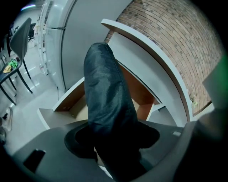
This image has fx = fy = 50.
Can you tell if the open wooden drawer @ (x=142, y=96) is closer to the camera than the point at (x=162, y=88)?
No.
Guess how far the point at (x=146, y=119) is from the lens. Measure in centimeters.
18.8
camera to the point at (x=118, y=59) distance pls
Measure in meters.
0.167
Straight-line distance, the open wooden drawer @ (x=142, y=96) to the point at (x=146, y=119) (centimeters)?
10.3
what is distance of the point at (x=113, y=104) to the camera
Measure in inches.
2.7
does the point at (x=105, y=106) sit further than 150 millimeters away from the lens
No.
